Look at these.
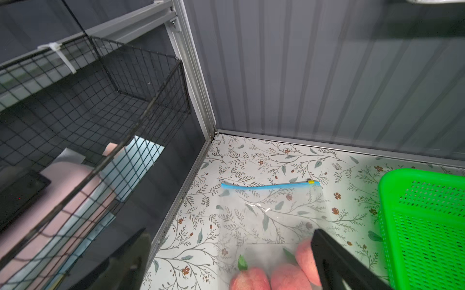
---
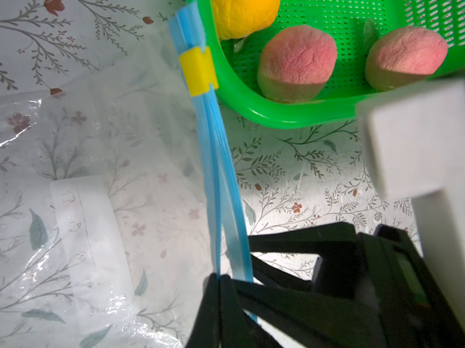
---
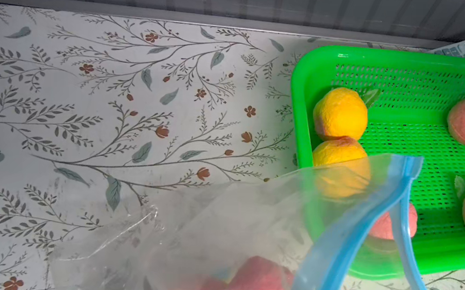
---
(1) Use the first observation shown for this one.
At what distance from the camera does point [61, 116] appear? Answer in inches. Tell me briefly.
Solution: Estimated at 9.7 in.
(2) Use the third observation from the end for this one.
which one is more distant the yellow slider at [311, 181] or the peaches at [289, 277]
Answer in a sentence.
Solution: The yellow slider is further away.
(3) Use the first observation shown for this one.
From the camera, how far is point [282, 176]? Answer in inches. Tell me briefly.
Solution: 18.4 in or so.
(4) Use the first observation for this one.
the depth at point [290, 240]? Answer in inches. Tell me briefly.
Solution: Around 14.3 in.
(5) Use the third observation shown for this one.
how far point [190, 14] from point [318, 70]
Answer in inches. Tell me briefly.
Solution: Estimated: 9.6 in.
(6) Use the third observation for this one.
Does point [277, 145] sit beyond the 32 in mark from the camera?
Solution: No
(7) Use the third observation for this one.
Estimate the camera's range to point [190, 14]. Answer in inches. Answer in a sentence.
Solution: Point [190, 14] sits about 20.2 in away.
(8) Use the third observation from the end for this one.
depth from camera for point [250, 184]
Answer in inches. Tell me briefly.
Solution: About 18.4 in from the camera.
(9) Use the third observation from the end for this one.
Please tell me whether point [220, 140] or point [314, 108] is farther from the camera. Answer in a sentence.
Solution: I'd go with point [220, 140].
